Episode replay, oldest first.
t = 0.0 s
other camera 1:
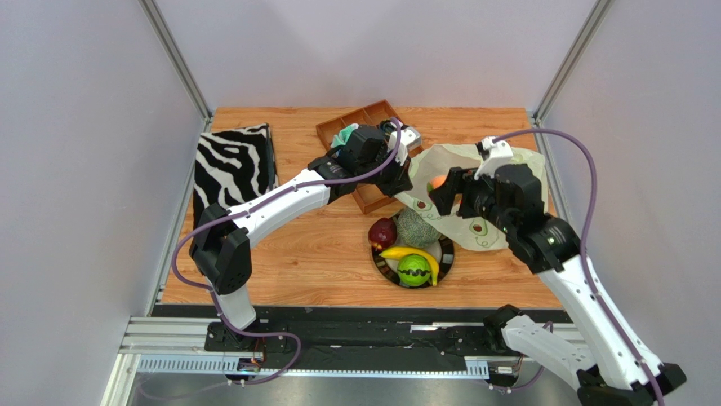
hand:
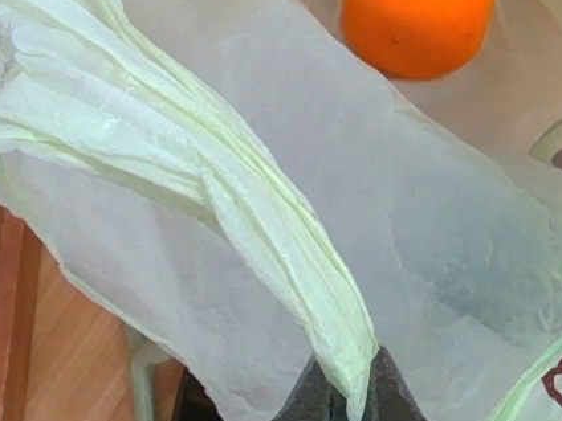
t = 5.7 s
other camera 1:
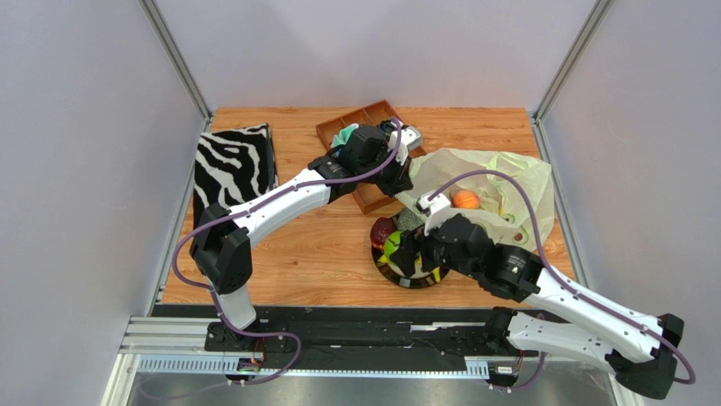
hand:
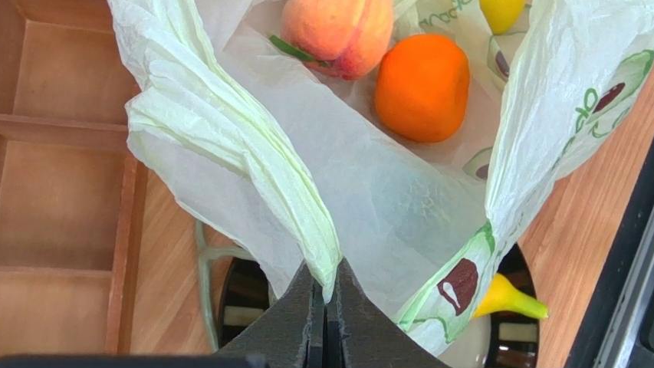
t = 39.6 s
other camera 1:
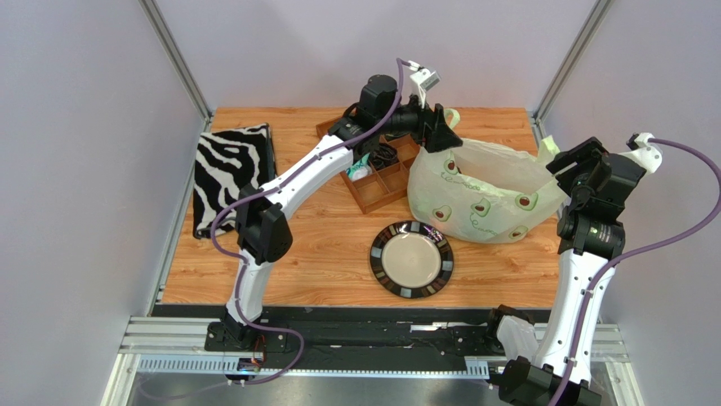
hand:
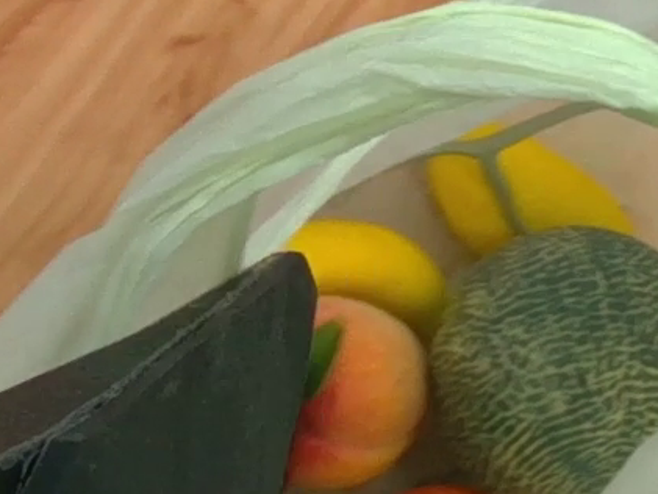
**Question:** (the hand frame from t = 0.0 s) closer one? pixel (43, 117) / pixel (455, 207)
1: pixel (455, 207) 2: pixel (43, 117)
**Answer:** 2

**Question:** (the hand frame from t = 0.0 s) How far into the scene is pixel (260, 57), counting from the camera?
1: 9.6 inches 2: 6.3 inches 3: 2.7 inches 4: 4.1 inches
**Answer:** 1

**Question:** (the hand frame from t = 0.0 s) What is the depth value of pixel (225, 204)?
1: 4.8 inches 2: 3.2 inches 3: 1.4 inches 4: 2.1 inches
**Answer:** 1

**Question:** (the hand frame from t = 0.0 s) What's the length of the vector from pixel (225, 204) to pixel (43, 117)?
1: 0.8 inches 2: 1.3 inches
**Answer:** 2

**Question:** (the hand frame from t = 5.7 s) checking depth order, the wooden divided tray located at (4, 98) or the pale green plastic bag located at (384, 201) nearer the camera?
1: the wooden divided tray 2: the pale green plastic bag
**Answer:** 2

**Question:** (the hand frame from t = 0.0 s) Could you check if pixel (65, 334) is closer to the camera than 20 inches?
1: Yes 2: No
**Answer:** 1

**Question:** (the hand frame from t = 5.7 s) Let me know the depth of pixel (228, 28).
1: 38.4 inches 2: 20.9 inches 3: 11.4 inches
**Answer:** 3

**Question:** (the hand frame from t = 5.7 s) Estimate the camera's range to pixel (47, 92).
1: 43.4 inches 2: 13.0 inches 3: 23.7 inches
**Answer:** 2

